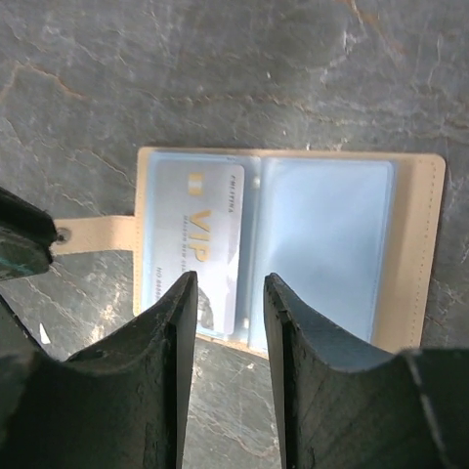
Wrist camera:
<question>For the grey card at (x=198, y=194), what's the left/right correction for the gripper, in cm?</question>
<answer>left: 1.6</answer>
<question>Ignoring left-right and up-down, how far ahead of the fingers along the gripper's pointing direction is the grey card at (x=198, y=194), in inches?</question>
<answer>2.4</answer>
